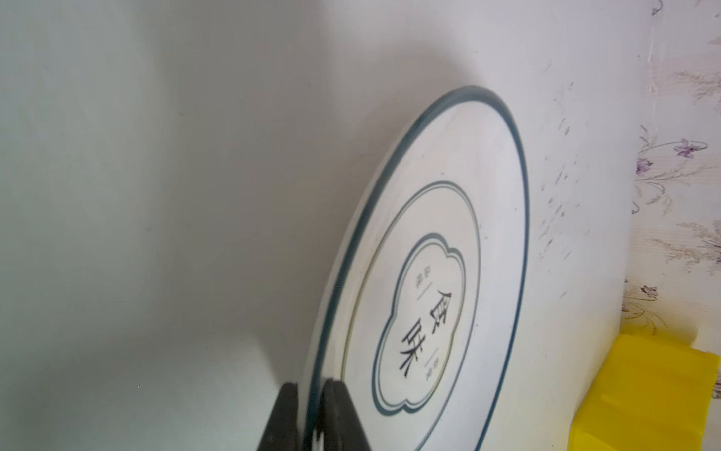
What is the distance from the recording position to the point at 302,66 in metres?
0.10

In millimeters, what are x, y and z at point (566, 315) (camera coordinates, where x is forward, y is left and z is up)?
(358, -194, -80)

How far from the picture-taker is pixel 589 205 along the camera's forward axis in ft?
1.13

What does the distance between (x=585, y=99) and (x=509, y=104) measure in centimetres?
13.3

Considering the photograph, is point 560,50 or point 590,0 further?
point 590,0

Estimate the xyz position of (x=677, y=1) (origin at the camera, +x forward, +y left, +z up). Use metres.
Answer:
(0.379, -0.316, 0.213)

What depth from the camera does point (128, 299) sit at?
2.94 inches

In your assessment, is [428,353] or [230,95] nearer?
[230,95]

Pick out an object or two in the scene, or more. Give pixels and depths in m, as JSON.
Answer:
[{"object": "emblem plate", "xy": [425, 251], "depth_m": 0.158}]

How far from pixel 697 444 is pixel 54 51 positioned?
23.40 inches

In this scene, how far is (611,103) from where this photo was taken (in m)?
0.34

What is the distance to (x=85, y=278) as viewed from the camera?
0.220ft

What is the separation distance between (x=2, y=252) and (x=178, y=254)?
1.33 inches

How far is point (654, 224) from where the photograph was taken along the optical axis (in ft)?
1.67

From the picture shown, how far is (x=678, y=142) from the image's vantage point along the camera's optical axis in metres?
0.45

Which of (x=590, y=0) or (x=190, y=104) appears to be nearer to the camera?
(x=190, y=104)

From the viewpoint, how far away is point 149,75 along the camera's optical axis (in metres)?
0.07
